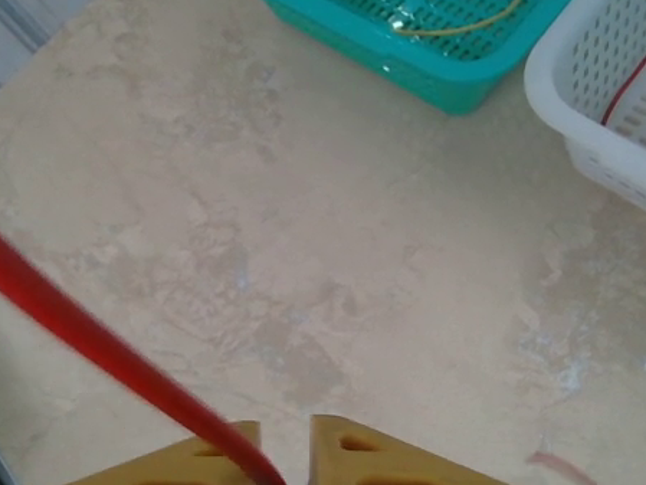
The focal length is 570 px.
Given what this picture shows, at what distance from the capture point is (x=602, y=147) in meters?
0.283

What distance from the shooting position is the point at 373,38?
1.087 feet

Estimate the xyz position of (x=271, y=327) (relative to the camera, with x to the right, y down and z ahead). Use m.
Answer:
(-0.036, 0.059, 0.394)

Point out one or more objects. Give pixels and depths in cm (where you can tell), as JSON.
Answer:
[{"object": "beige bench", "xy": [258, 229], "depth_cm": 42.2}, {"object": "thin red wire", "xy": [42, 308]}]

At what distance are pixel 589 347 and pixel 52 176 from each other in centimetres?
43.4

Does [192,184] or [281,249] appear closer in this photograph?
[281,249]

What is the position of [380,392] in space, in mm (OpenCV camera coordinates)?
(36, 95, 365)

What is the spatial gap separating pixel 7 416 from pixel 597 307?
0.418 metres

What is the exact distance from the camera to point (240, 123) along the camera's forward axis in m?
0.458

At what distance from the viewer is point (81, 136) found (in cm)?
48.8

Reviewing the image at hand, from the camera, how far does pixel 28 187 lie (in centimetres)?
48.0

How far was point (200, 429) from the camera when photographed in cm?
6.0

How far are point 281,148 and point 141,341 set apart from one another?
18.1cm

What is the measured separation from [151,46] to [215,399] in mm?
323

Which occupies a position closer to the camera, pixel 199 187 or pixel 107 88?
pixel 199 187

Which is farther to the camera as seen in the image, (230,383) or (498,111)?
(498,111)

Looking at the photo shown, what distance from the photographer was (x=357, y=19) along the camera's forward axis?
0.337m

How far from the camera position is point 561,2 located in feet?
1.035
